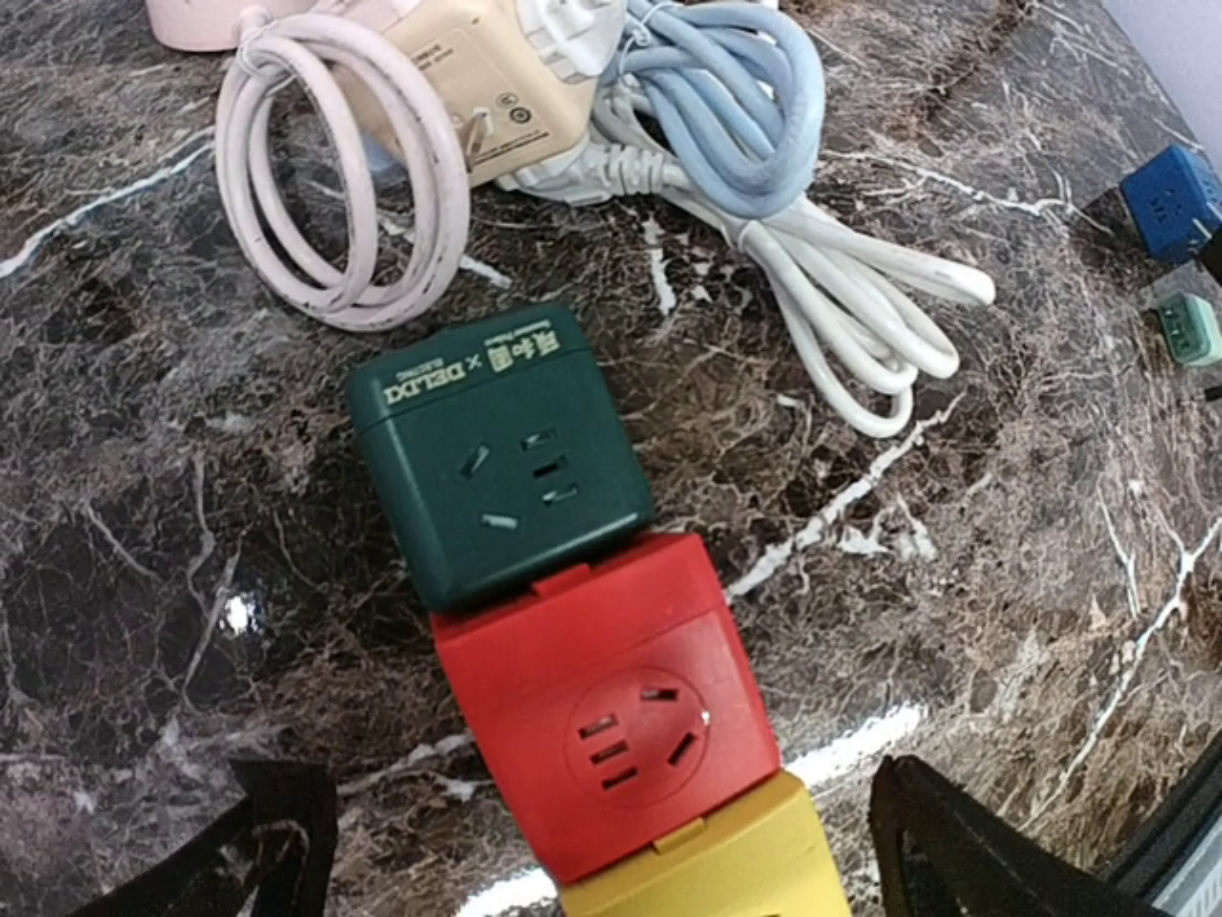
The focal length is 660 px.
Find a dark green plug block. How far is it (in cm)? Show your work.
Location: (506, 472)
Edges: (446, 330), (547, 574)
Span in pixels = sqrt((547 - 446)**2 + (574 - 330)**2) = 264 px
Real span ~ 5.6 cm
Depth = focal length * real span / span in pixels = 660 * 5.6 / 264 = 14.0 cm
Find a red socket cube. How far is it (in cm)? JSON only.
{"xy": [604, 688], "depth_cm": 12.4}
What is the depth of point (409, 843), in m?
0.16
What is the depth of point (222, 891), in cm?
6.0
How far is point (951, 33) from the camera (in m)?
0.32
